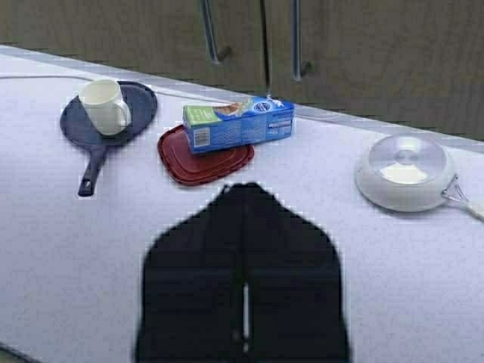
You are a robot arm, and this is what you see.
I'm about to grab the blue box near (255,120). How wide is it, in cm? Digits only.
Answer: 7.0
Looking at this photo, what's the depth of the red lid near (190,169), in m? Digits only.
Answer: 0.806
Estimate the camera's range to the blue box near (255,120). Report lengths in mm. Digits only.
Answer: 799
